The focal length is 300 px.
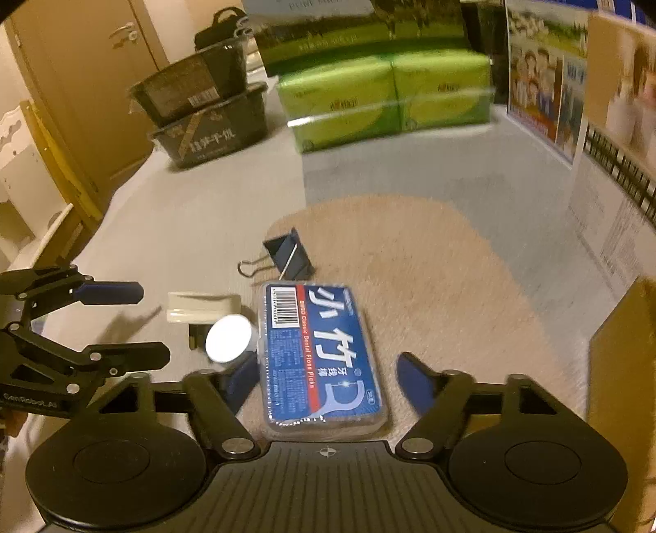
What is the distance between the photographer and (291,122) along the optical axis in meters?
0.315

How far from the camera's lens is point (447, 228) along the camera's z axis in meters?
0.222

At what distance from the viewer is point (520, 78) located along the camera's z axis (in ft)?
0.880

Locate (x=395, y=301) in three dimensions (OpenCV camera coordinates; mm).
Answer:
(43, 11, 192)

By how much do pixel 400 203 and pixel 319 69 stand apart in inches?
8.11

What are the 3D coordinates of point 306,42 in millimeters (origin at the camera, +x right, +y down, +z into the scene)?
(-25, -297, 290)

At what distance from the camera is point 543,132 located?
0.272 metres

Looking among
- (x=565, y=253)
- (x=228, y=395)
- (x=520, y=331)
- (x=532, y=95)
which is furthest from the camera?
(x=532, y=95)

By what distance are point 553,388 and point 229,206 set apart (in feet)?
1.078

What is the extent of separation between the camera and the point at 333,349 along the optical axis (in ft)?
0.408

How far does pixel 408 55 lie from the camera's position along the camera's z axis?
28.3 cm

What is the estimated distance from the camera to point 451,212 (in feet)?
0.759

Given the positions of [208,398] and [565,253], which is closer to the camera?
[208,398]

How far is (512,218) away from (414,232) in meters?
0.086

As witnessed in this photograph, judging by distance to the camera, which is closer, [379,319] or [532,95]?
[379,319]

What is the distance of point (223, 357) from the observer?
0.158 m

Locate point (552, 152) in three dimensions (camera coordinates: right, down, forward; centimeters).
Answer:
(26.2, -15.3, 26.1)

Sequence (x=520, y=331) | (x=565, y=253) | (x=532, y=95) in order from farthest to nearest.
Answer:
(x=532, y=95), (x=565, y=253), (x=520, y=331)

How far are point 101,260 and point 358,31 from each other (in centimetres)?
43.8

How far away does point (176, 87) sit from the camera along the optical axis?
323mm

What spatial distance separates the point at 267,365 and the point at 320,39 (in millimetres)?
373

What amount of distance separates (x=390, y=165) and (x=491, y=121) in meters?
0.183

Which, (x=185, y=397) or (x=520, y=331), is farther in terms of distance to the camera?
(x=520, y=331)
